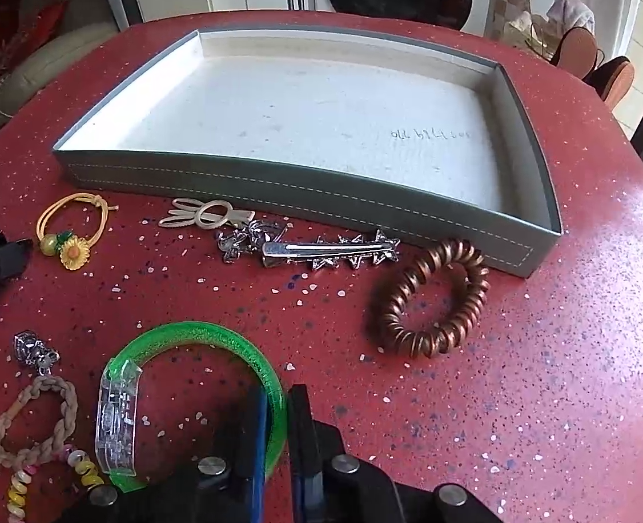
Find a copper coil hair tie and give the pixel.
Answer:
(432, 306)

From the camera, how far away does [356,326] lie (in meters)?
0.146

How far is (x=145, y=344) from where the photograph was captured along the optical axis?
12.7cm

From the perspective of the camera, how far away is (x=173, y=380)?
130 mm

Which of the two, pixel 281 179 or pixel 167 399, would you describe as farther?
pixel 281 179

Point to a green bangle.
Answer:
[191, 332]

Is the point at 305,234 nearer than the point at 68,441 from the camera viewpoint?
No

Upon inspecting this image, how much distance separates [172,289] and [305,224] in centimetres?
7.4

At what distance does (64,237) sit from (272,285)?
0.126 meters

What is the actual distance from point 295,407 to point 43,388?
124 millimetres

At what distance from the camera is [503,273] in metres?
0.165

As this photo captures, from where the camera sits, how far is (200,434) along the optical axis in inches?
4.63

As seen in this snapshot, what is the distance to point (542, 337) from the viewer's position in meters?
0.144

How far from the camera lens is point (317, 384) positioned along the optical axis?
131 mm

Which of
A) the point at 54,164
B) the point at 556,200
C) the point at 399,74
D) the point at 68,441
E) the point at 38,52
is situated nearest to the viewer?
the point at 68,441

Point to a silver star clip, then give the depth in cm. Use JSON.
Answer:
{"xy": [329, 253], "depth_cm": 15.9}

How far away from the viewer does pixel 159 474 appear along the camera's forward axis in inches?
4.18

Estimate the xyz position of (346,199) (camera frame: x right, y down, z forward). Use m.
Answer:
(0.012, -0.029, 0.160)

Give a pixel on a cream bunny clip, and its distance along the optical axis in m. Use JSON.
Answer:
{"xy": [203, 215], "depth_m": 0.178}

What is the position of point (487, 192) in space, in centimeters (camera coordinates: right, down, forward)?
(10.0, -4.3, 19.2)

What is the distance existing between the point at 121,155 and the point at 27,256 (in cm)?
8.8

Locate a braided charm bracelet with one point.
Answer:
[35,424]
